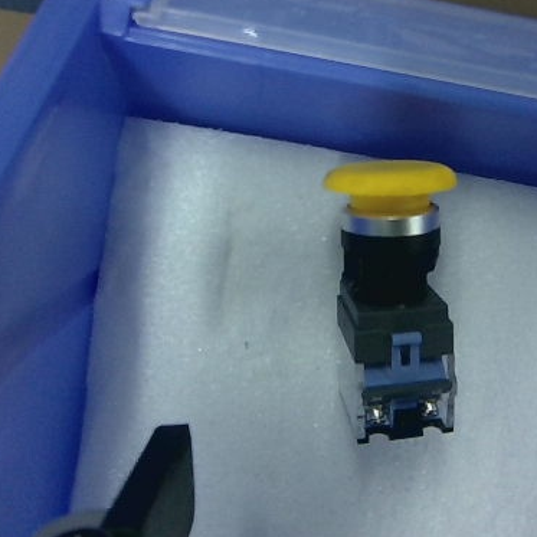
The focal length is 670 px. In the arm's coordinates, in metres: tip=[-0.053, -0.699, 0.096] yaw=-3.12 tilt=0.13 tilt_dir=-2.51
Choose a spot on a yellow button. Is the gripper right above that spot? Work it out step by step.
Yellow button: at (385, 189)
Spot straight below the gripper: (372, 397)
Gap right in the image ~ 0.004 m
Gap up in the image ~ 0.059 m
Image right, in the arm's axes = (cos(yaw), sin(yaw)) = (cos(-3.12), sin(-3.12)) = (-1.000, -0.022)
Image up, in the arm's axes = (-sin(yaw), cos(yaw)) = (0.022, -1.000)
Move = gap right * image right + gap up * image up = 0.004 * (-1.000, -0.022) + 0.059 * (0.022, -1.000) = (-0.003, -0.059) m
New position = tip + move = (-0.053, -0.699) + (-0.003, -0.059) = (-0.056, -0.758) m
Distance to move = sqrt((-0.003)**2 + (-0.059)**2) = 0.059 m
Lined up (within 0.02 m)? 0.059 >= 0.02, so no
